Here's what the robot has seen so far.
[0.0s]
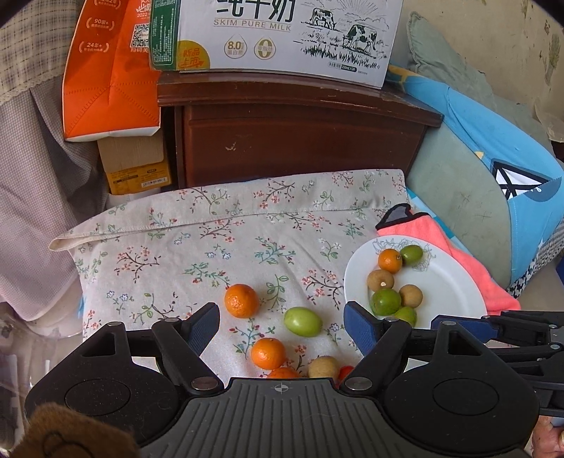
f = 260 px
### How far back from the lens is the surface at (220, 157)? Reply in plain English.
About 341 mm from the camera.

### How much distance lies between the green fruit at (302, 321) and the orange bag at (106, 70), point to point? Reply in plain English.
Roughly 447 mm in a straight line.

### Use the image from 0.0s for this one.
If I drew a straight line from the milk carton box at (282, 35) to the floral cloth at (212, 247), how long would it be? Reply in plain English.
~305 mm

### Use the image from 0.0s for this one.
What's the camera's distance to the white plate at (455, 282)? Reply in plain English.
I'd say 300 mm.

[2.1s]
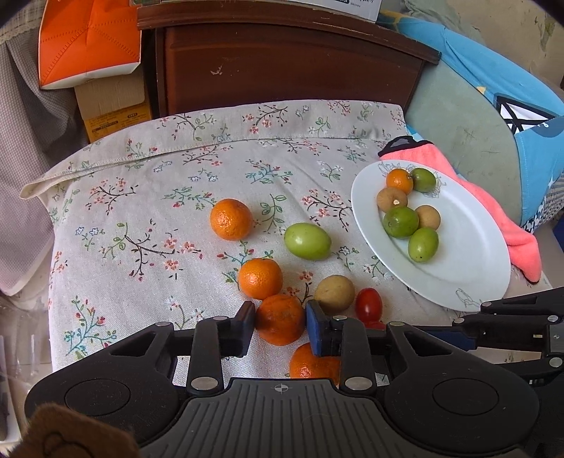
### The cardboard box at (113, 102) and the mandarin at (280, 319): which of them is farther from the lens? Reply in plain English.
The cardboard box, it's more distant.

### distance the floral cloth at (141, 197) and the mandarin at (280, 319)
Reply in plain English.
~177 mm

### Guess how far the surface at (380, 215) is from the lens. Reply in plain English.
That's 240 mm.

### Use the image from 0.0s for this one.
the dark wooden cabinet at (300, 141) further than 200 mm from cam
Yes

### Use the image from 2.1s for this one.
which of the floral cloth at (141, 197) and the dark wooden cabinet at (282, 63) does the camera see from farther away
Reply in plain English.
The dark wooden cabinet is further away.

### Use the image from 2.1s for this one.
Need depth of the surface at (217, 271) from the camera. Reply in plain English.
Roughly 188 mm from the viewpoint.

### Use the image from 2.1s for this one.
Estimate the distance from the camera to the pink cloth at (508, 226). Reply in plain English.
I'd estimate 258 mm.

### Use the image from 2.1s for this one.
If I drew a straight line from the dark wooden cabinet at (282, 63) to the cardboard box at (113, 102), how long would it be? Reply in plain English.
About 280 mm apart.

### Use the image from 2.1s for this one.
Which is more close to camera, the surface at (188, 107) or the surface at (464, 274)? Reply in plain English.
That's the surface at (464, 274).

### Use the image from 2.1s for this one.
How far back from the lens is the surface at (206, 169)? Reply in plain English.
260 mm from the camera.

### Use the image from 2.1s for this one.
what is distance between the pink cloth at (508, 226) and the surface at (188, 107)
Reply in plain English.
Just about 454 mm.

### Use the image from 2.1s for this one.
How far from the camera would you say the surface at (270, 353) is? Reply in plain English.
157 mm from the camera.

